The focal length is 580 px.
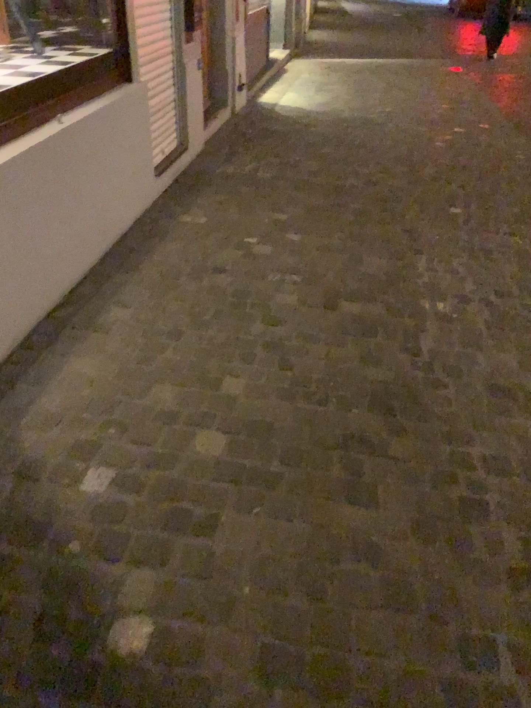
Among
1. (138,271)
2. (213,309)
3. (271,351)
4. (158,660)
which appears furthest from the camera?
(138,271)

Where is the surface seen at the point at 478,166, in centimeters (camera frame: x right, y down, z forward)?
(174, -147, 474)

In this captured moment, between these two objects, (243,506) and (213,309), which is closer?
(243,506)

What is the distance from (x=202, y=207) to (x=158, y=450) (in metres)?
2.14

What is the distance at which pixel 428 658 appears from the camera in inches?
50.3

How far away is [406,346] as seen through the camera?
2391 millimetres

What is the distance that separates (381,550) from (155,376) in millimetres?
991

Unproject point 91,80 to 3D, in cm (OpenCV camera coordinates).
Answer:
(-84, -128, 281)

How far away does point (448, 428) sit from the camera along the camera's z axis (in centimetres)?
196

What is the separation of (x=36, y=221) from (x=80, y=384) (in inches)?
27.1

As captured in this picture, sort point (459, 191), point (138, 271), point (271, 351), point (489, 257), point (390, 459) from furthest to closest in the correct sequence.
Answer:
point (459, 191) > point (489, 257) > point (138, 271) > point (271, 351) > point (390, 459)

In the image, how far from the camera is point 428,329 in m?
2.52

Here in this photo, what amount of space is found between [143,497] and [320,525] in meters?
0.49

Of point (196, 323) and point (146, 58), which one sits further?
point (146, 58)

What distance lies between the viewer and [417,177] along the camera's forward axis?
4.41 m

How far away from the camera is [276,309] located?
256 cm

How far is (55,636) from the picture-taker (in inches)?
49.7

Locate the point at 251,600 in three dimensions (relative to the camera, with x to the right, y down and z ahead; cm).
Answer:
(-3, 60, 137)

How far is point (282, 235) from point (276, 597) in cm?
225

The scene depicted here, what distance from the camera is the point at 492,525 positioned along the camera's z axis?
1616mm

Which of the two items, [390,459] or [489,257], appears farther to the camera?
[489,257]

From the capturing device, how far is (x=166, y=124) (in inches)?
146

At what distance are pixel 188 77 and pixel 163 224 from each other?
4.83ft
